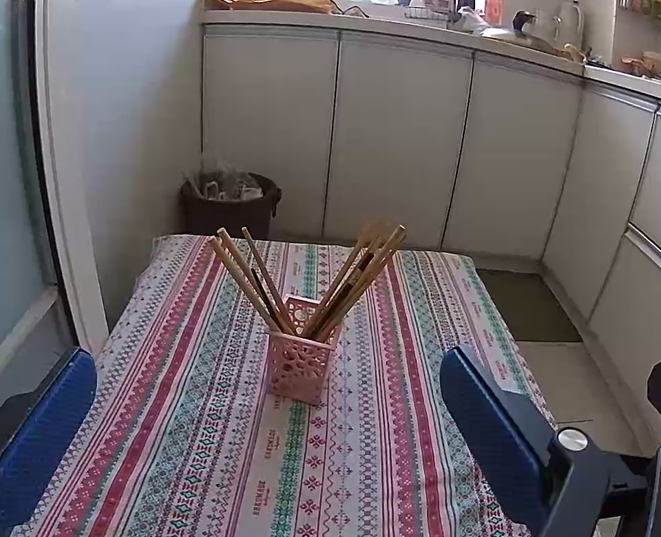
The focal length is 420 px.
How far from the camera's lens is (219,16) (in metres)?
1.031

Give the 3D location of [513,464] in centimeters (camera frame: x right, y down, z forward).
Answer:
(4.0, 4.1, 7.7)

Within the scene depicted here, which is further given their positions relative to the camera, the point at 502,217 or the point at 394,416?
the point at 502,217

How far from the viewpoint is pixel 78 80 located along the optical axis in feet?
1.740

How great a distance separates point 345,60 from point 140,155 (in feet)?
2.134

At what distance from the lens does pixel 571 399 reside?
94.8 centimetres

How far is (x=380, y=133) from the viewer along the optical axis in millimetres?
1221

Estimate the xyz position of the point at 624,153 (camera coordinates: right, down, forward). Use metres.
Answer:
(0.830, -0.290, 0.937)

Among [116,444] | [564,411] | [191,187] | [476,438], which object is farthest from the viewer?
[191,187]

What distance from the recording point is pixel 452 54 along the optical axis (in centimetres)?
109.5

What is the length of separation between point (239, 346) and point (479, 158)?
3.332 ft

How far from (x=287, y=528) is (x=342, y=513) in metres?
0.056

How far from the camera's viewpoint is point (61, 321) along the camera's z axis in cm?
41.0

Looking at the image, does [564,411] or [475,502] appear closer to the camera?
[475,502]

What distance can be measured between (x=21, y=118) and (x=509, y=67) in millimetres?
1253

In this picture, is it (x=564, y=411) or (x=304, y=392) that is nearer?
(x=304, y=392)

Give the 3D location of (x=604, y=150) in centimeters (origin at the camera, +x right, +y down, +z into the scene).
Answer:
(82.8, -32.1, 103.2)

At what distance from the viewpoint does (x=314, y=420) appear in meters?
0.473

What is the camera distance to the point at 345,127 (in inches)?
47.76

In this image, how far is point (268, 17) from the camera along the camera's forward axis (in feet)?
3.399

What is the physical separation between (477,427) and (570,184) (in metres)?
1.416

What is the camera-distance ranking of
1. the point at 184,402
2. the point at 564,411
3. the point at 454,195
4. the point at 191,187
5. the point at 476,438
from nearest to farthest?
the point at 476,438, the point at 184,402, the point at 564,411, the point at 191,187, the point at 454,195

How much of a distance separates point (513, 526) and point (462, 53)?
1.170 m
